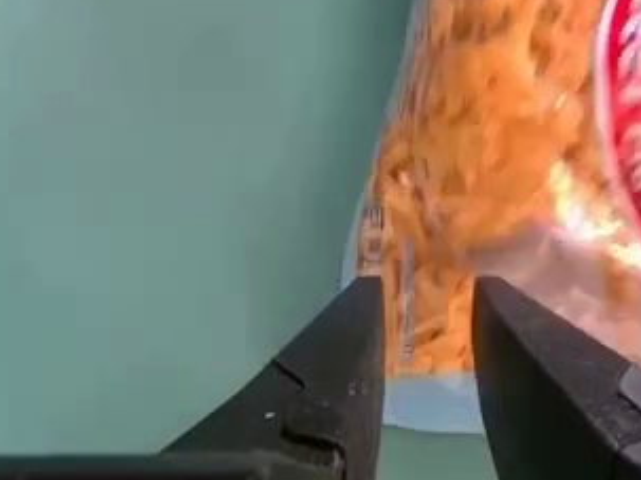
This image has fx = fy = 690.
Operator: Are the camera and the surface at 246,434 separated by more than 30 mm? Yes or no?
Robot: yes
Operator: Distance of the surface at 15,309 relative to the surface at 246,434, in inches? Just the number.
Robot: 4.0
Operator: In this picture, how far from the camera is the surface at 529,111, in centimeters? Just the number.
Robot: 11.4
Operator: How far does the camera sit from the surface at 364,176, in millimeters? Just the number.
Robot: 151
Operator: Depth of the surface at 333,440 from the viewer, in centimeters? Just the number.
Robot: 6.1
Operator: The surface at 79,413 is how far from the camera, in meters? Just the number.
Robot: 0.145
